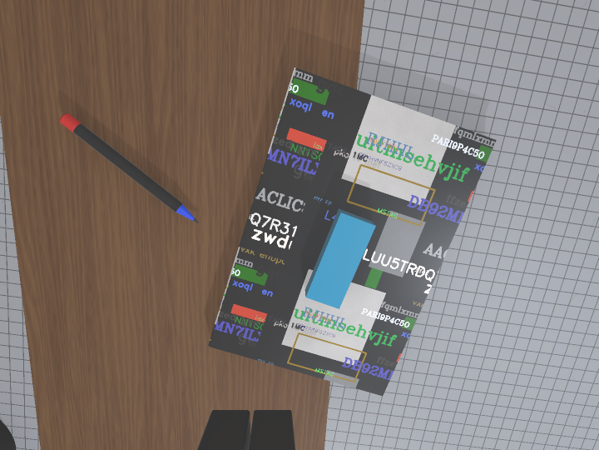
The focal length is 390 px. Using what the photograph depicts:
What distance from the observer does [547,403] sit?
0.330m

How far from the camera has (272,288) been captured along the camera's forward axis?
28.7 centimetres

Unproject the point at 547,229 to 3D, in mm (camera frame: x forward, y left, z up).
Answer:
(293, -187, -3)

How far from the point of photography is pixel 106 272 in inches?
11.62

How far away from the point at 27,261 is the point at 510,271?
1.206 ft

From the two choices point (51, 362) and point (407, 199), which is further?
point (51, 362)

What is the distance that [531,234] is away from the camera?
0.294m

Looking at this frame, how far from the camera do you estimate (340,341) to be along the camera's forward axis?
0.298 metres

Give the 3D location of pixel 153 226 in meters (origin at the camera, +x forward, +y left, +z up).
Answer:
(0.287, 0.108, -0.001)

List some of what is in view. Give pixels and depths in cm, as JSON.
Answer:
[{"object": "pen", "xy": [125, 165], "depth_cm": 26.8}, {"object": "book", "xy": [298, 212], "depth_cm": 27.4}, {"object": "block", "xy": [339, 258], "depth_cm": 26.8}]

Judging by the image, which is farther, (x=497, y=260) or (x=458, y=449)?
(x=458, y=449)

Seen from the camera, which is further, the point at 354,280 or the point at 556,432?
the point at 556,432

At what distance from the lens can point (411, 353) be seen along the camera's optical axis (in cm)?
31.7

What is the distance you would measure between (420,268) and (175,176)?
0.189 metres

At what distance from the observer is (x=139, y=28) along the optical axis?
0.836 feet

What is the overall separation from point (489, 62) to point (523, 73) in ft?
0.084

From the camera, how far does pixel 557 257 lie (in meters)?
0.298

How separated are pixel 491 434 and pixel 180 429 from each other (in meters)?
0.267
